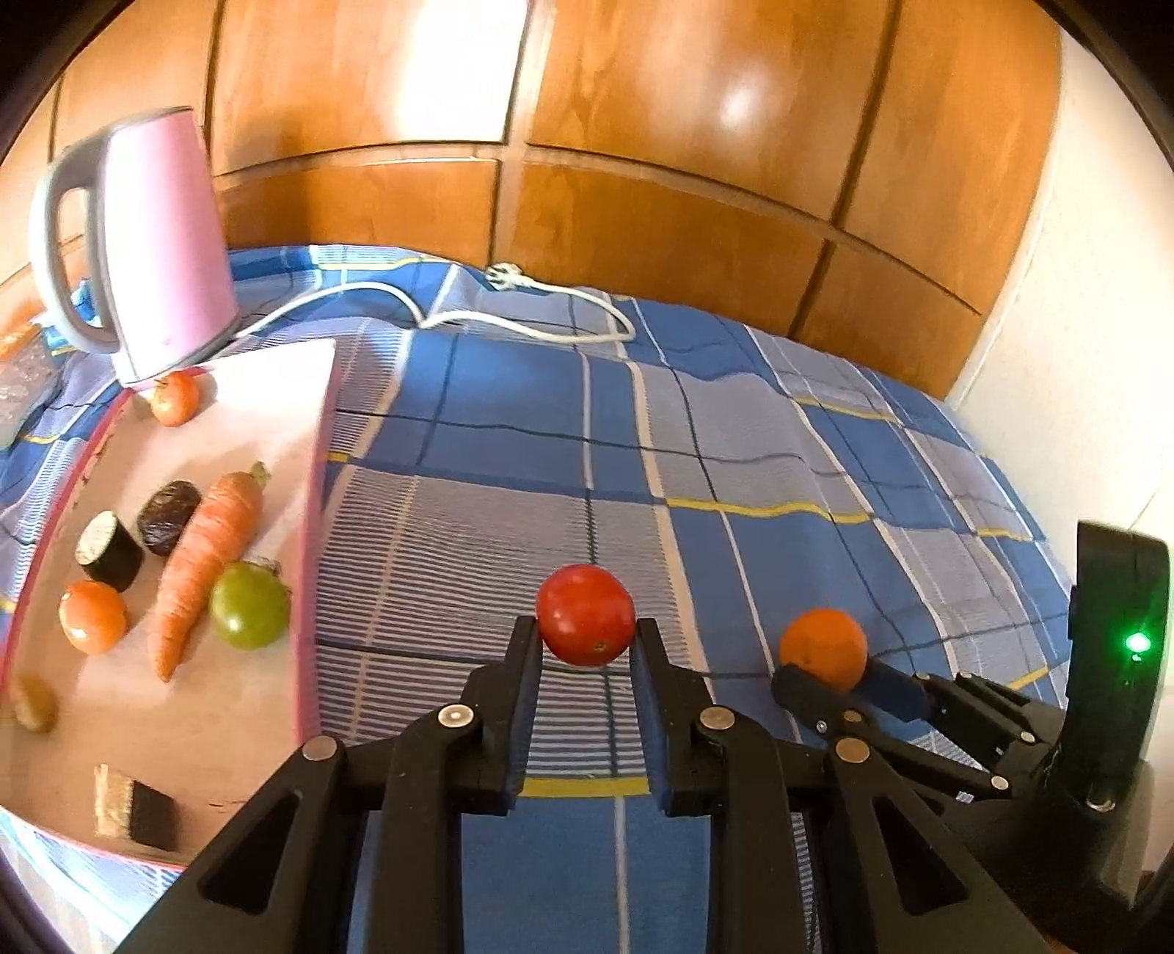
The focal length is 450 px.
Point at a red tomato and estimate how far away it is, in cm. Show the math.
Location: (585, 610)
Edges: (585, 564), (585, 665)
Size in the image = 665 - 564 = 101 px
Real size: about 2.6 cm
Distance = focal length * real size / size in the image = 450 * 2.6 / 101 = 11.6 cm
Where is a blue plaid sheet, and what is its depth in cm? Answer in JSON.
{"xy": [752, 478], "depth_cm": 27.9}
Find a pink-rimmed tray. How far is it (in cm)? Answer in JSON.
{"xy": [226, 717], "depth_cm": 11.5}
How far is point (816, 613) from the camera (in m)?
0.171
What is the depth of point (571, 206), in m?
0.393
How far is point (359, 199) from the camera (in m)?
0.351
